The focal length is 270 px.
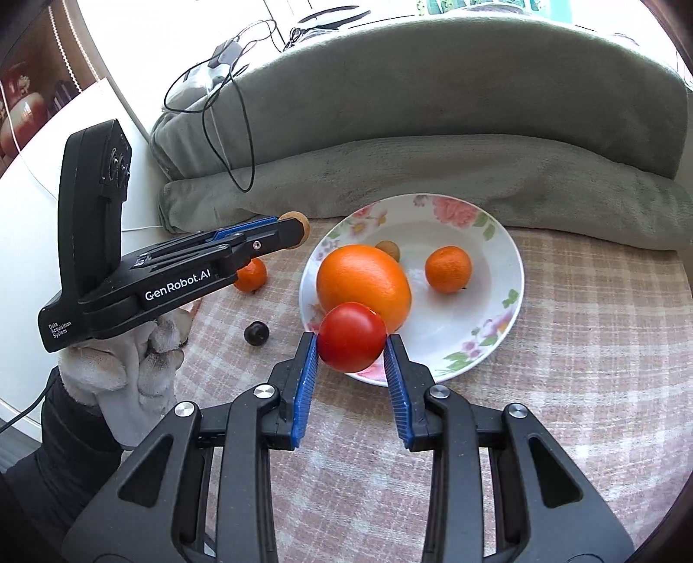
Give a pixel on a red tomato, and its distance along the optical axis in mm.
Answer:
(352, 337), 108 mm

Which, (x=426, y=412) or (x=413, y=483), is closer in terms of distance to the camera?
(x=426, y=412)

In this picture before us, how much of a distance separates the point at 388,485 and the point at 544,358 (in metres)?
0.143

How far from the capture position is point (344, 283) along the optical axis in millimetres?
172

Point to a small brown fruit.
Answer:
[389,249]

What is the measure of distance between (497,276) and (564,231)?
113 mm

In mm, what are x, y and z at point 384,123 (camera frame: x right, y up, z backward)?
(38, 157, -248)

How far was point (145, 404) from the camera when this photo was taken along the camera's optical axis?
0.406ft

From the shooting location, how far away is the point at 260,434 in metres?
0.060

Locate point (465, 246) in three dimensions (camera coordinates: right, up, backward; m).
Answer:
(0.101, 0.023, -0.214)

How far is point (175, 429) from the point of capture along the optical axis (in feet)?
0.176

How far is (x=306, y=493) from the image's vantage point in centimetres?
14.5

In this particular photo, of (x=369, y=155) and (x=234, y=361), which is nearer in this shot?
(x=234, y=361)

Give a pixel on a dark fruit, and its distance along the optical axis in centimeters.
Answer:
[257, 332], 23.2 centimeters

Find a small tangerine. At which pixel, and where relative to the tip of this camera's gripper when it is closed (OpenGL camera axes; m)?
[448,269], offset (0.072, 0.040, -0.057)

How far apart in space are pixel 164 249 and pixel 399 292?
0.163 metres

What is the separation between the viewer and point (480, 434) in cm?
6.2

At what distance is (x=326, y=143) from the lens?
0.292m

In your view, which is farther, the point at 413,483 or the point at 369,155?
the point at 369,155

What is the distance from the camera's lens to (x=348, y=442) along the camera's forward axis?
16.5 cm

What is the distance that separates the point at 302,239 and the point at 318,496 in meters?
0.187
